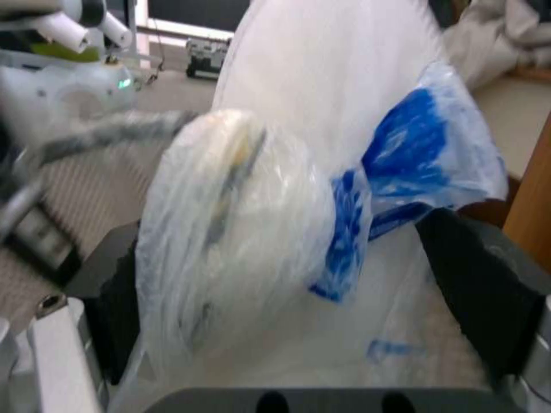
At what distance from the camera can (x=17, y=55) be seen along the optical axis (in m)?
1.047

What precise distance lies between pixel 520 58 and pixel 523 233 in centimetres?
27.6

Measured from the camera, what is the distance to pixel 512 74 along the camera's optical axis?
0.592m

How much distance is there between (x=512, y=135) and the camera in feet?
1.967

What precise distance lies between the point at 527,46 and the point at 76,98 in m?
1.367

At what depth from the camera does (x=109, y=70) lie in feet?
3.849

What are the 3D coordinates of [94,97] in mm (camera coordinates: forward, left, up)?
(1109, 723, 327)

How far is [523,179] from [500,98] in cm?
14.2

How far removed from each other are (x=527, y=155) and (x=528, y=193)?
0.058 m

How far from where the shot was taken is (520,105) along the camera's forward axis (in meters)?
0.583

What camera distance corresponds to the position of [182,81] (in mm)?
2528

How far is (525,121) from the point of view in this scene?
57.7 centimetres

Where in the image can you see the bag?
(241,240)

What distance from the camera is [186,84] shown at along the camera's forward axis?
2.457 metres

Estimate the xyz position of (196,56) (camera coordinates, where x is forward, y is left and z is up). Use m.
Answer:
(2.688, 0.765, 1.088)
